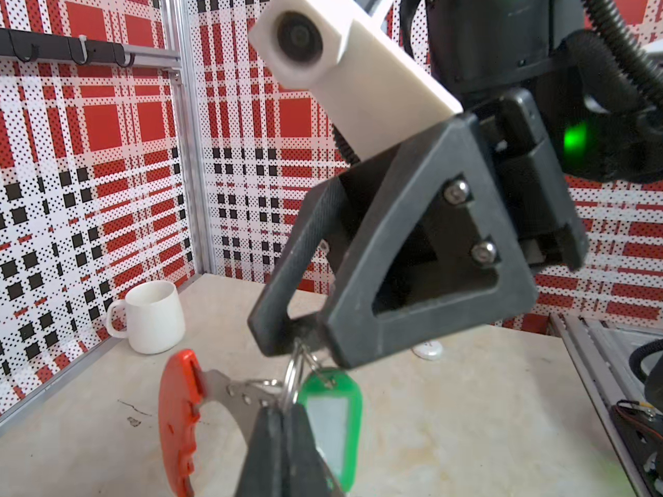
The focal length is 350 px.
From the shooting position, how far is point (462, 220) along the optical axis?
12.3cm

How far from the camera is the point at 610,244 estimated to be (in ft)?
2.10

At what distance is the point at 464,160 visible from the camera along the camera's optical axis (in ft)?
0.39

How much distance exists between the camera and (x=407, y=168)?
11.8cm

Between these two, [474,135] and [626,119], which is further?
[626,119]

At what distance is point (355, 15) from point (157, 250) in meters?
0.72

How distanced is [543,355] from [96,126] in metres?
0.81

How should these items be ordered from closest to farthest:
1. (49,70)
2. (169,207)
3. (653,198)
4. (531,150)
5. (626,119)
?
1. (531,150)
2. (626,119)
3. (49,70)
4. (653,198)
5. (169,207)

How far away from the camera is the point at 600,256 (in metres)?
0.65

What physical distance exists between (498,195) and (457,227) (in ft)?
0.05

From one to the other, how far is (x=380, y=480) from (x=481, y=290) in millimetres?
364

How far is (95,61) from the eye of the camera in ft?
1.57

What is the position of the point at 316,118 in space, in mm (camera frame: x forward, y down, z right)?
(682, -242, -33)

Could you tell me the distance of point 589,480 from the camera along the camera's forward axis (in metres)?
0.43

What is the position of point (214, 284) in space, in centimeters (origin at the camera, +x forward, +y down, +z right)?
(76.6, 7.4, -26.7)

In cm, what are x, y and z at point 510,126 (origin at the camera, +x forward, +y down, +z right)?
(13.2, -4.1, 6.2)

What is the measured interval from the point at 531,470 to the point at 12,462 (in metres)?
0.60

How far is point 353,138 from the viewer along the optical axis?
0.17 metres

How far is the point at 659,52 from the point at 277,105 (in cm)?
58.5

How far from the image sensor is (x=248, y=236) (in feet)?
2.72

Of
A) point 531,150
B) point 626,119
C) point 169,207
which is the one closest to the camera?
point 531,150

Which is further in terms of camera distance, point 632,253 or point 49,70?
point 632,253
